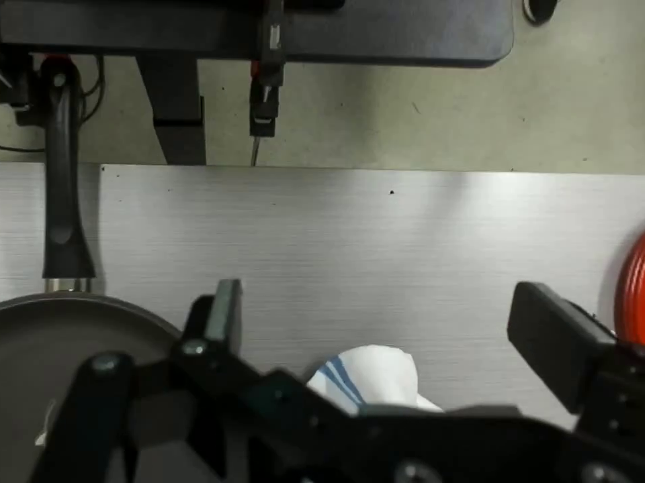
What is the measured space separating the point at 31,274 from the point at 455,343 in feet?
1.397

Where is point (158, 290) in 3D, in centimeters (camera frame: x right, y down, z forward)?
(-16.1, 4.8, 47.2)

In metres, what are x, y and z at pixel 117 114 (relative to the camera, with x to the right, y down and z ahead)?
(-0.589, -0.366, 1.371)

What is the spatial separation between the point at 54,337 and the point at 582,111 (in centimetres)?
162.8

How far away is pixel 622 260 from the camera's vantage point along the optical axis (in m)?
0.567

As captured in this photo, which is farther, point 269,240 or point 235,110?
point 235,110

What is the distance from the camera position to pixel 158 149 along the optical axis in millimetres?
1369

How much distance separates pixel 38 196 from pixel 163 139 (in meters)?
0.395

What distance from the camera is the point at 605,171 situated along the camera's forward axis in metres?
1.576

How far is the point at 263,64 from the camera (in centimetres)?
34.2

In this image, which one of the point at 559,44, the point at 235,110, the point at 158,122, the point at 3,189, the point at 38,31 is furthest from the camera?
the point at 559,44

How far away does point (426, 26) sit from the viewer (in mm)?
379

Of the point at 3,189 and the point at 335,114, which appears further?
the point at 335,114

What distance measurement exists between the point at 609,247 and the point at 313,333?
339 mm

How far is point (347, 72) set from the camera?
146.5cm

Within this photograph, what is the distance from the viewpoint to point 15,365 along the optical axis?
43.2cm

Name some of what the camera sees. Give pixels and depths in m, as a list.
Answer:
- towel (371, 376): 0.466 m

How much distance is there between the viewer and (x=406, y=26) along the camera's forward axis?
0.377 m
